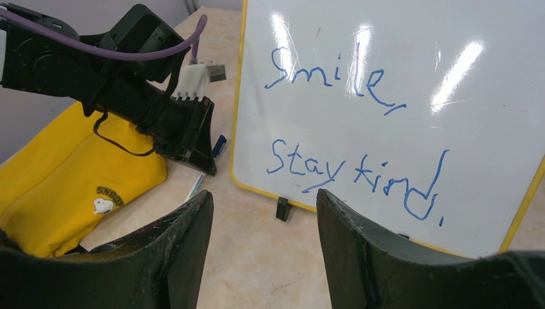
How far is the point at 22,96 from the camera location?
1.977 ft

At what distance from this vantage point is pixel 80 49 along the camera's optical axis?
0.264m

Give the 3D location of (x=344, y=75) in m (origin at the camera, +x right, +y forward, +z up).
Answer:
(0.082, 0.320, 0.093)

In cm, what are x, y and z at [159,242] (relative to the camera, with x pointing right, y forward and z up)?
(-3.2, 7.7, -2.4)

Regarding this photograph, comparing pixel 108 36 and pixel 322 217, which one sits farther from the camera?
pixel 108 36

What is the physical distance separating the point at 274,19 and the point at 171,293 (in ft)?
1.080

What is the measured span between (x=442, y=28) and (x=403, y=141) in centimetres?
11.8

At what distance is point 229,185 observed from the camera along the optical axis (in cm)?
45.5

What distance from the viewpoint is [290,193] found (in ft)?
1.272

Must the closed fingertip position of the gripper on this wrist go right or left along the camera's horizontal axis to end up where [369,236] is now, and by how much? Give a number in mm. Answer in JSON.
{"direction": "right", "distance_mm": 33}

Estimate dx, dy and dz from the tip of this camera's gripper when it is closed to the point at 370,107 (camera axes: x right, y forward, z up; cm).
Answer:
(11.5, 16.7, 7.6)

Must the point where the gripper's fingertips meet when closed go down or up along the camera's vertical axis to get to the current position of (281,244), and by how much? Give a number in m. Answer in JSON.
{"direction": "down", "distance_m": 0.102}

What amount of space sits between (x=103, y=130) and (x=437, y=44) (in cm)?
50.1

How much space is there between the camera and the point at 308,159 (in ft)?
1.195

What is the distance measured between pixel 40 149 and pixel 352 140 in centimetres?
55.4

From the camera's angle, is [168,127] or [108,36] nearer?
[108,36]

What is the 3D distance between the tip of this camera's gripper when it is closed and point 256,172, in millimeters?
254

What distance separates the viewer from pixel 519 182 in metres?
0.275

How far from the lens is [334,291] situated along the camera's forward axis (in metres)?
0.109

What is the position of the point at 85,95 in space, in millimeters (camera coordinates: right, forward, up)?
(-198, 290, 64)

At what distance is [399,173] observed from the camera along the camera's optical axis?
1.051 ft

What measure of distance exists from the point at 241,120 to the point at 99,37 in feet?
0.618

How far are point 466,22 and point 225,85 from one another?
0.457m

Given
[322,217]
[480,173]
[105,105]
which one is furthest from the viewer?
[105,105]

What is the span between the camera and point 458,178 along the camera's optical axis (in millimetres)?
296

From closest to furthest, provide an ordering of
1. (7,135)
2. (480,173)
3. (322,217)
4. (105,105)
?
(322,217) < (480,173) < (105,105) < (7,135)
